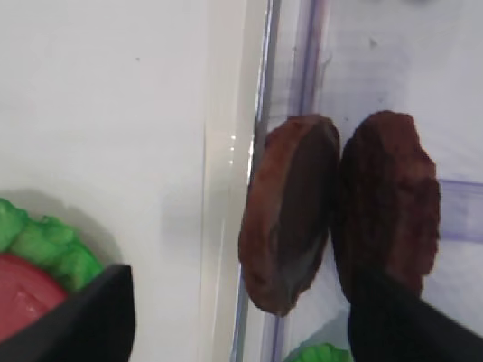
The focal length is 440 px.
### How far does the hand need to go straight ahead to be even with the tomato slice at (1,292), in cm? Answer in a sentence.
Looking down the gripper's axis, the fingertips are behind the tomato slice at (1,292) by 7.8 cm.

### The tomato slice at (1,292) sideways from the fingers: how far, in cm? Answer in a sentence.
To be in line with the tomato slice at (1,292), the fingertips should slide 11.5 cm left.

